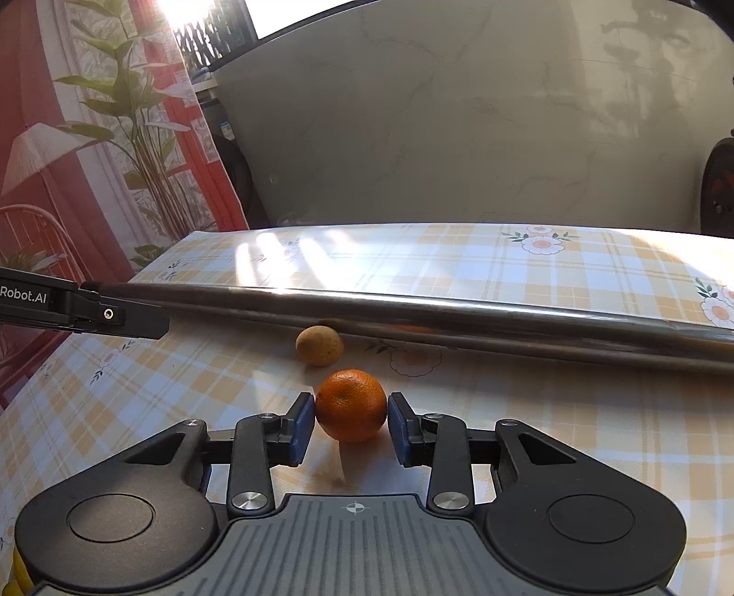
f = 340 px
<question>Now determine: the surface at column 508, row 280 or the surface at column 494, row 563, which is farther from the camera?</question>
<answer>the surface at column 508, row 280</answer>
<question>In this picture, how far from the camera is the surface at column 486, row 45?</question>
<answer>approximately 86.1 centimetres</answer>
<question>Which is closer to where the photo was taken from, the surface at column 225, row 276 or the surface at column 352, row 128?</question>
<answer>the surface at column 225, row 276</answer>
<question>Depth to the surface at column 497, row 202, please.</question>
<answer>approximately 125.1 centimetres</answer>
